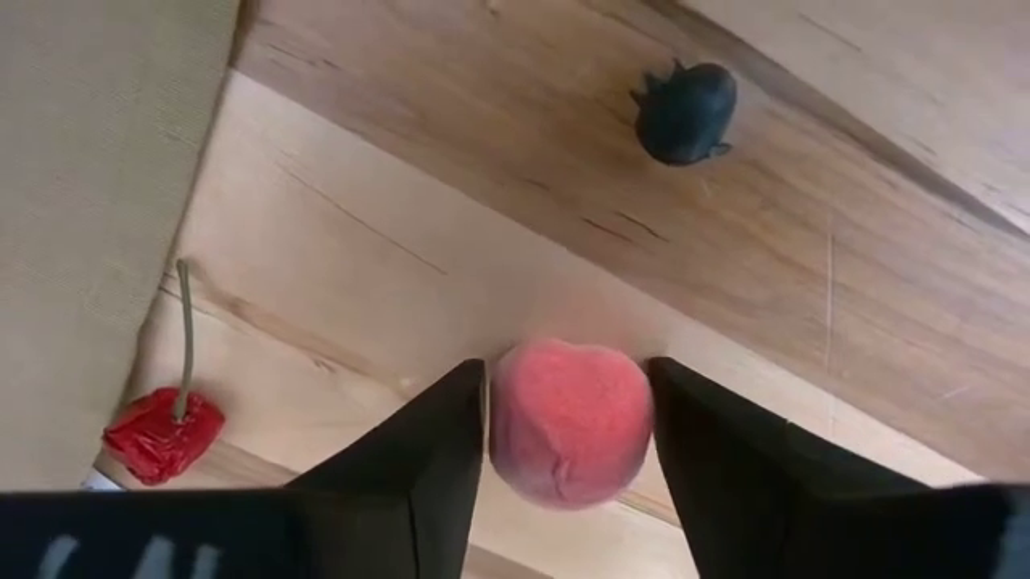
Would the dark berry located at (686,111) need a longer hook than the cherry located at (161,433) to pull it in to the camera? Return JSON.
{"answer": "no"}
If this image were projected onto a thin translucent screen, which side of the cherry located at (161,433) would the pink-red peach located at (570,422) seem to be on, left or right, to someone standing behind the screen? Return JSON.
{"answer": "left"}
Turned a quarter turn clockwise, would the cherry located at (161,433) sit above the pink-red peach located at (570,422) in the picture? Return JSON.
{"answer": "yes"}
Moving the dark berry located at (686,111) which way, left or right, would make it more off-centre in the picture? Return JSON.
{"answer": "right"}
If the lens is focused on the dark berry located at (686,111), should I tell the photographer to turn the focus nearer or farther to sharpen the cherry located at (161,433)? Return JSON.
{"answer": "farther"}
